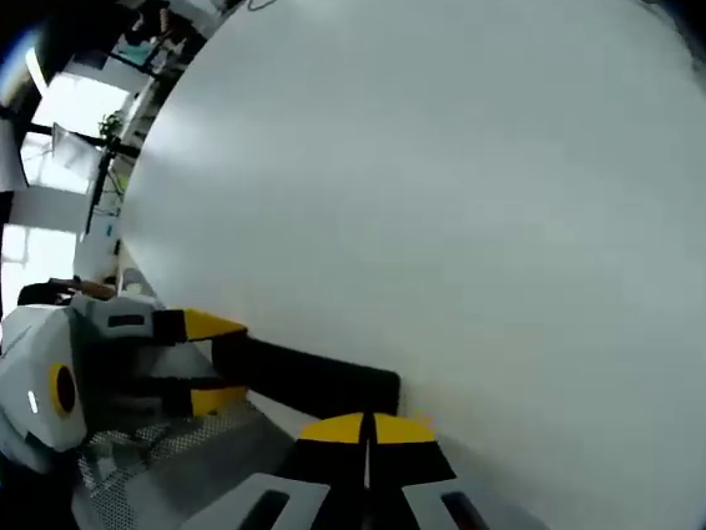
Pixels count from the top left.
<question>Could you estimate how far point [241, 388] is from the camera?</question>
<answer>16.2 cm</answer>
<question>Could you estimate how far point [369, 112] is from the camera?</question>
<answer>15.6 cm</answer>
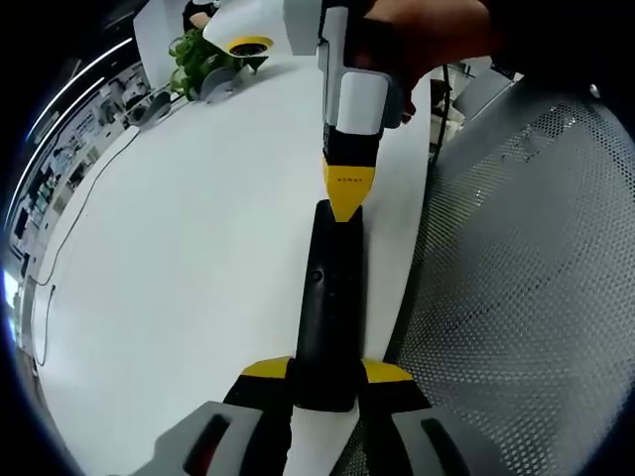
<question>Could you estimate how far point [393, 245] is from the camera?</question>
<answer>15.9 cm</answer>
<question>Could you estimate how far point [305, 360] is from the camera?</question>
<answer>11.2 cm</answer>
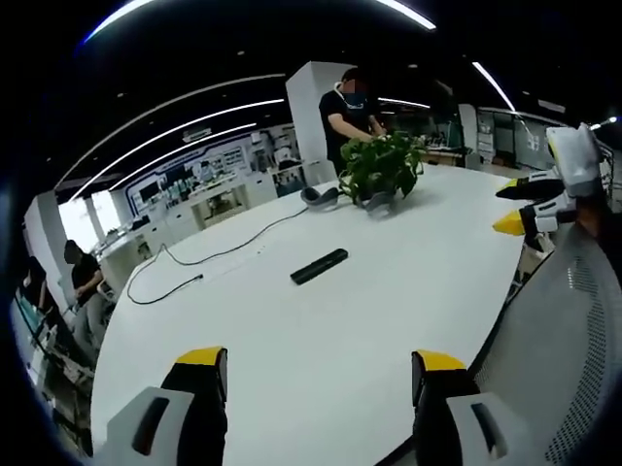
<question>Could you estimate how far point [439, 247] is from the camera?</question>
<answer>45.2 cm</answer>
<question>Could you estimate how far point [397, 402] is from the camera?</question>
<answer>19.1 cm</answer>
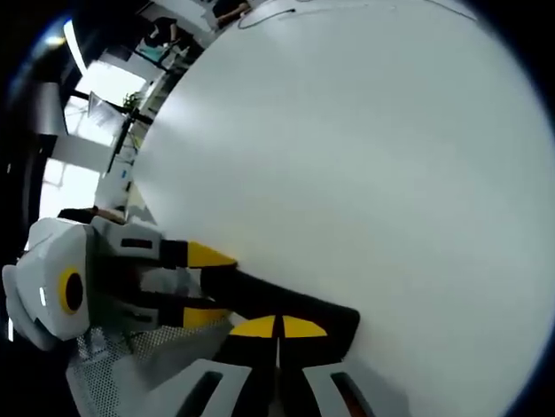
<question>Could you estimate how far point [155, 86] is from the camera?</question>
<answer>129.5 cm</answer>
<question>Could you estimate how far point [289, 134] is from the camera?</question>
<answer>16.9 cm</answer>
